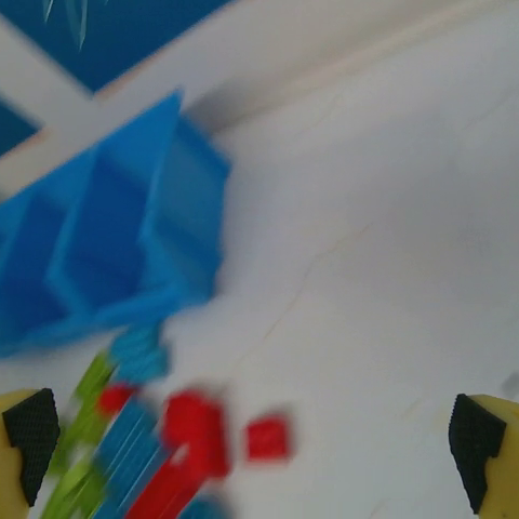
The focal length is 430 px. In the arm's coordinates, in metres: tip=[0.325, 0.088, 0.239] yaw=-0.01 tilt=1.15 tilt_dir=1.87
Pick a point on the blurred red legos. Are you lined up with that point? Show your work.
Blurred red legos: pixel (195, 430)
Where the gripper would land, going straight down: (469, 493)
Offset right in the picture ≈ -0.199 m
Offset up in the picture ≈ 0.055 m
Picture right, in the arm's axes = (cos(yaw), sin(yaw)) = (cos(-0.01), sin(-0.01)) = (1.000, -0.010)
Picture up, in the arm's axes = (-sin(yaw), cos(yaw)) = (0.010, 1.000)
Move = offset right · picture right + offset up · picture up = -0.199 · (1.000, -0.010) + 0.055 · (0.010, 1.000) = (-0.198, 0.057) m
Target = tip + move = (0.325, 0.088) + (-0.198, 0.057) = (0.127, 0.145) m
Distance to move = √((-0.198)² + 0.057²) = 0.206 m
Lined up (within 0.02 m)? 0.206 ≥ 0.02, so no
